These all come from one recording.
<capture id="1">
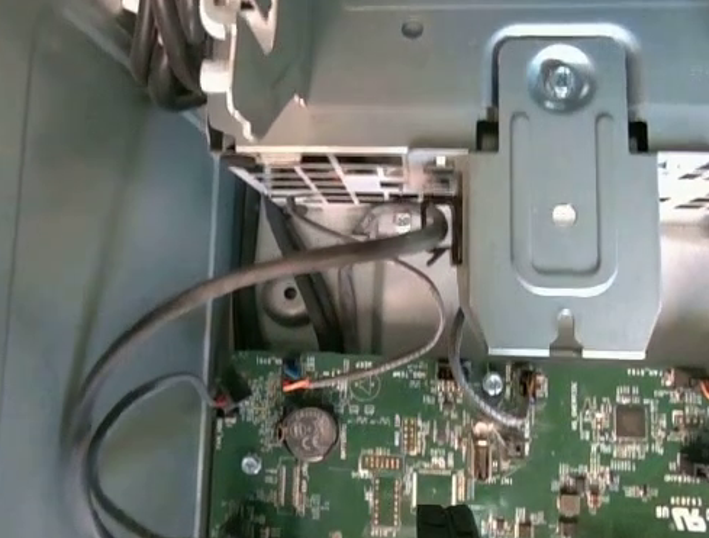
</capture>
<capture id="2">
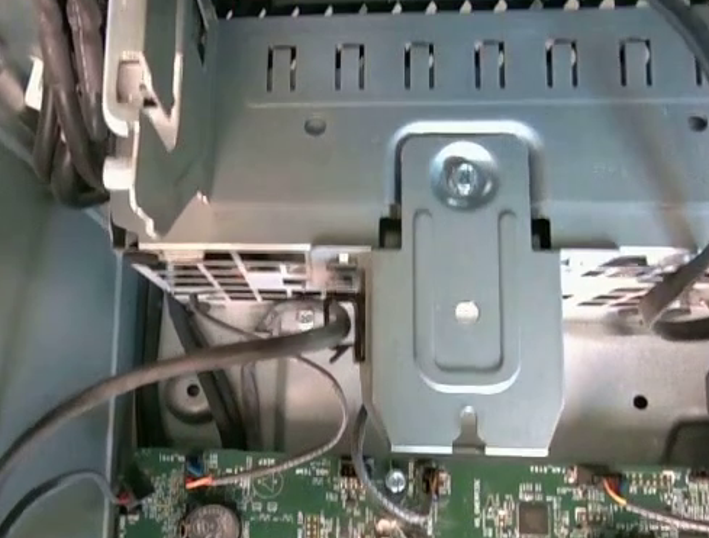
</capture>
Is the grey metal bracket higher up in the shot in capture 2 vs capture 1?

no

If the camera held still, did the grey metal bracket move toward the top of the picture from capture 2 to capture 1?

yes

